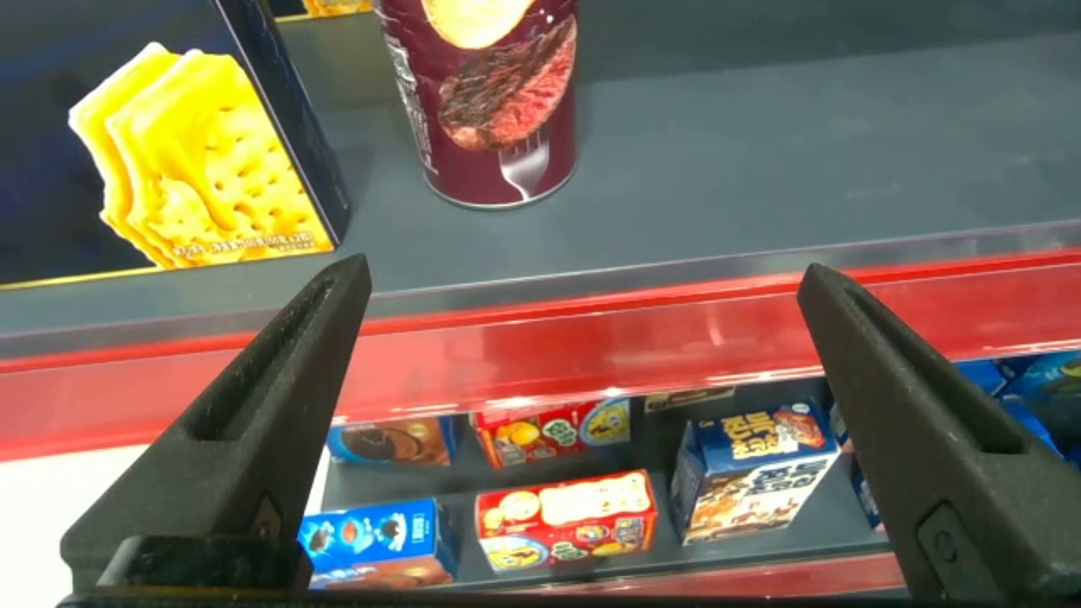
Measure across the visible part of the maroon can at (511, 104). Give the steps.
Physical span: about 5.9 cm
Edges: (406, 104), (573, 104)
Span in the image = 573 - 406 = 167 px
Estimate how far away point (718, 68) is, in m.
0.27
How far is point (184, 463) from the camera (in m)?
0.07
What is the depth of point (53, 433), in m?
0.19
